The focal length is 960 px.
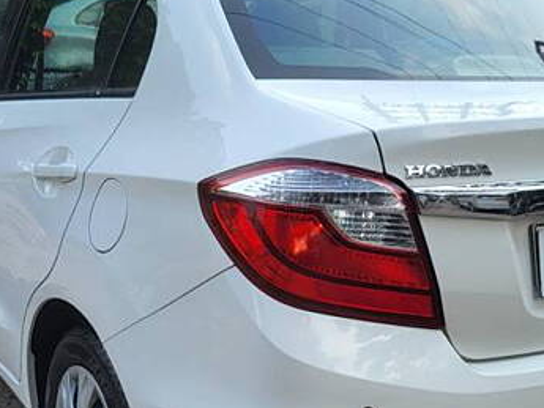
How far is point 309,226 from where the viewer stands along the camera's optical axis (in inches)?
73.0

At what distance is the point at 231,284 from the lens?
1883 mm

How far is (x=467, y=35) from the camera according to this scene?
2.68 metres

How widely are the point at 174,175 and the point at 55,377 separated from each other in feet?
2.62

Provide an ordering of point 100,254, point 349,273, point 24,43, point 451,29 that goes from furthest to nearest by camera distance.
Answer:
point 24,43
point 451,29
point 100,254
point 349,273

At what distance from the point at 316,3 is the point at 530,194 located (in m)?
0.93

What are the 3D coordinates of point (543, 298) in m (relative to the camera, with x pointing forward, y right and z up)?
(1.99, 0.57, -0.20)

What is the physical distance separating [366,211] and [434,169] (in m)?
0.16

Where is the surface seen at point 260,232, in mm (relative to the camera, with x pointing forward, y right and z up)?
(1870, -21, -55)

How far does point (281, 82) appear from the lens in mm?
2165

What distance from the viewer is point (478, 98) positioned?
2.18m

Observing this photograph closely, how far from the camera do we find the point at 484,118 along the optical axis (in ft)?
6.44

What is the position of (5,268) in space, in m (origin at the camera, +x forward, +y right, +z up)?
(2.86, -0.78, -0.19)

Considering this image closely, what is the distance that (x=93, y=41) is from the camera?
109 inches

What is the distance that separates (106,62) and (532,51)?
1190 millimetres

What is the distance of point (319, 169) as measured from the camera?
186cm

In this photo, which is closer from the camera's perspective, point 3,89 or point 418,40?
point 418,40

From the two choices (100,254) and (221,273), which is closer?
(221,273)

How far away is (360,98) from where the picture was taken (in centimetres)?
210

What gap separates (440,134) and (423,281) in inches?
11.4

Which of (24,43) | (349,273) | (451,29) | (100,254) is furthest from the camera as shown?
(24,43)

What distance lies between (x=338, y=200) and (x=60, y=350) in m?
1.03

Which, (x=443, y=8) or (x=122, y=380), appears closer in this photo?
(x=122, y=380)
